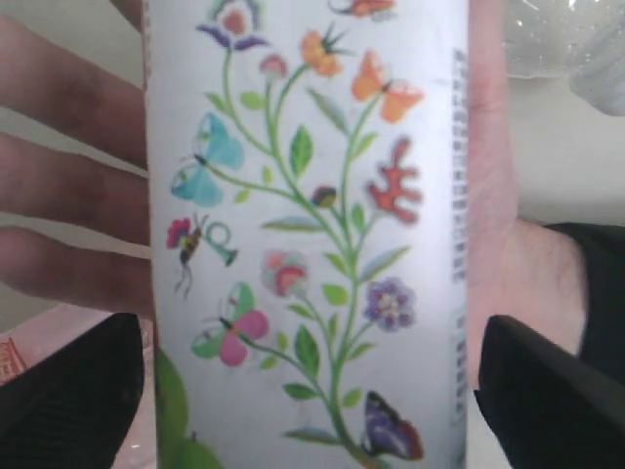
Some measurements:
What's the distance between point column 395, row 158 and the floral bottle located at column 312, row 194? About 14 mm.
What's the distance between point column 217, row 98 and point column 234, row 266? About 26 mm.
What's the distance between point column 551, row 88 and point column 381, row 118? About 187 mm.
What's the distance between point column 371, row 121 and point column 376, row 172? About 8 mm.
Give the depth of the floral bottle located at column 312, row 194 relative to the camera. About 73 mm.
